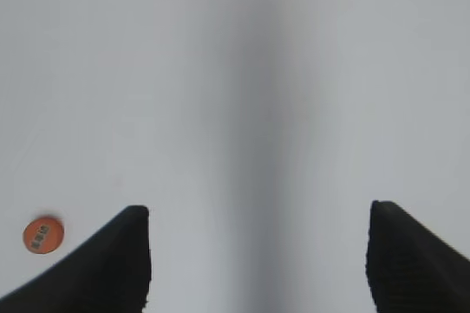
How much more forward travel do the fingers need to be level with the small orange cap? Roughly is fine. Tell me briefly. 0.20 meters ahead.
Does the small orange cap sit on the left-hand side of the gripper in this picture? Yes
